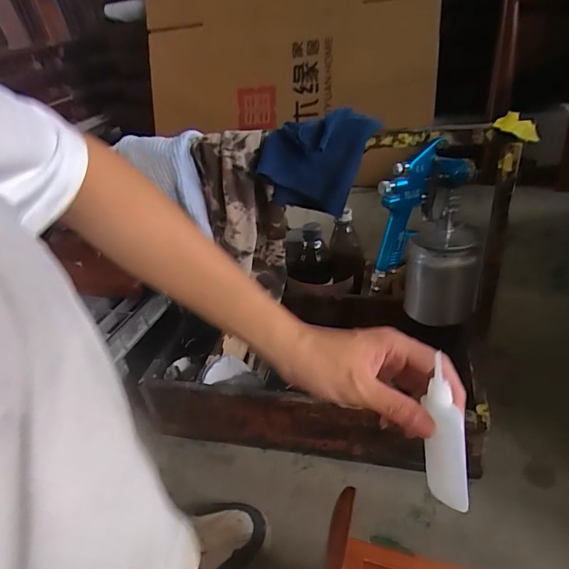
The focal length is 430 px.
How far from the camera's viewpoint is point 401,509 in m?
0.532

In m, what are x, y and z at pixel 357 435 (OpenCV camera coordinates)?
(0.096, 0.199, 0.559)

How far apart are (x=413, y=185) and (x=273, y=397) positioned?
0.317 m

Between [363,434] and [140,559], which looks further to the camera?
[363,434]

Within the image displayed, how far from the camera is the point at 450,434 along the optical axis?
294 mm

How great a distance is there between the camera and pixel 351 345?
0.333 meters

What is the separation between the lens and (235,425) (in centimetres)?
62.5

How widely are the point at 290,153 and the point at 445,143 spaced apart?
18.3 cm

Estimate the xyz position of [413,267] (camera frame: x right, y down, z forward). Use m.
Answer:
(0.173, -0.023, 0.569)

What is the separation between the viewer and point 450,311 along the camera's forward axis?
596mm

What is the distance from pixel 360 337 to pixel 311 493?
33.9cm

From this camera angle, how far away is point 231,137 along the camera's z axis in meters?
0.552

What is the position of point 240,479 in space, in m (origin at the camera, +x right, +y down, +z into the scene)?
(-0.063, 0.280, 0.611)

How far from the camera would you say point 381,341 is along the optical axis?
33.4 cm

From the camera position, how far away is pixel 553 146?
114.6 cm

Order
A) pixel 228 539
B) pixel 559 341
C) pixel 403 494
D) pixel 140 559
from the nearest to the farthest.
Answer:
pixel 140 559, pixel 228 539, pixel 403 494, pixel 559 341

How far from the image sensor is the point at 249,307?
0.347 metres

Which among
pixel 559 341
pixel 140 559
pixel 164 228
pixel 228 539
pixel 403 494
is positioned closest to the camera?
pixel 140 559

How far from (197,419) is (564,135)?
1151mm

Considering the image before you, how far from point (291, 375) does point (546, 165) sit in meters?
1.161

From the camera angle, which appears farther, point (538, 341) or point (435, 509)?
point (538, 341)

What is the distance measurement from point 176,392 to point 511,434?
18.58 inches

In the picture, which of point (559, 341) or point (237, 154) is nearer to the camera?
point (237, 154)
